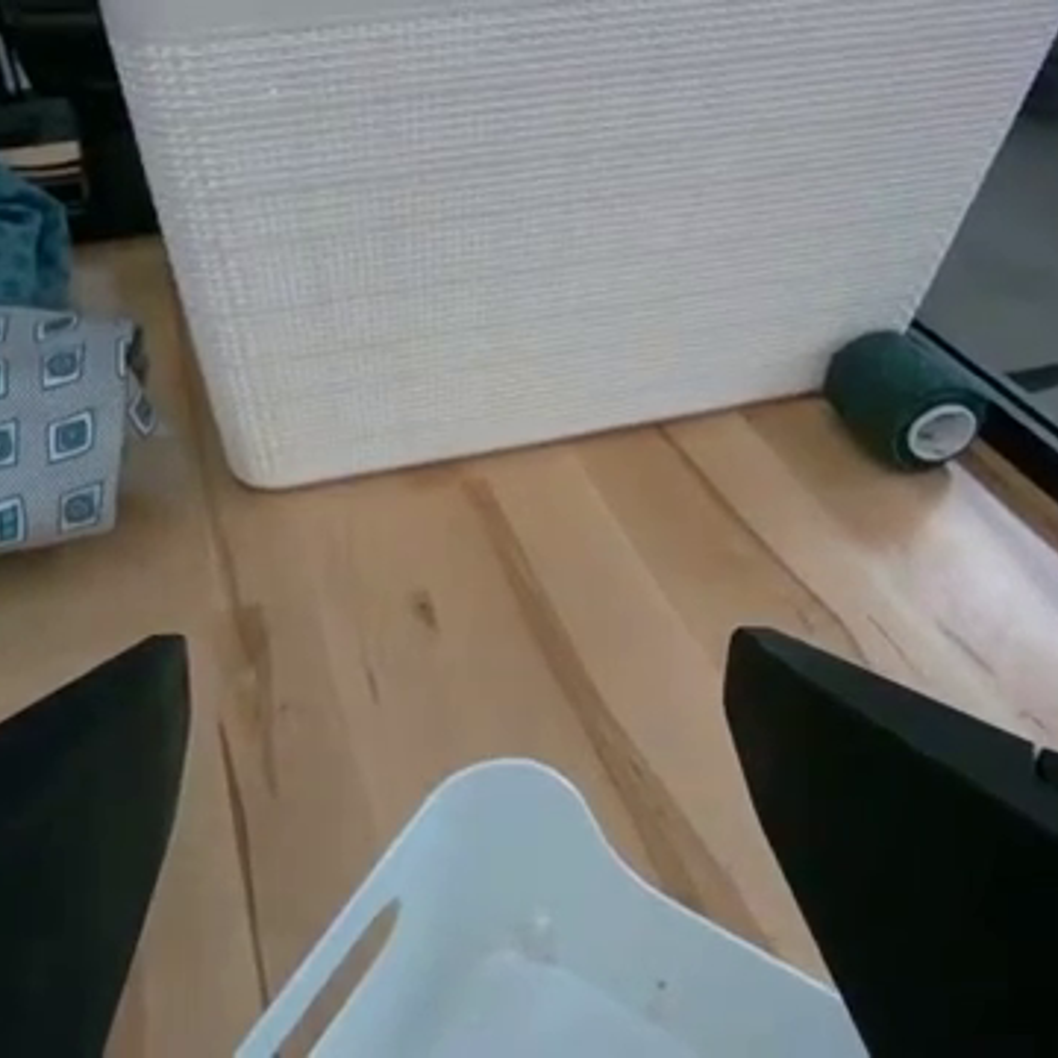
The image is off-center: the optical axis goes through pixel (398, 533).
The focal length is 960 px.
Using a camera-centered coordinate system with x right, y up, z backward, where is the small green roll, in centimeters?
Answer: 22.0, 5.8, -41.0
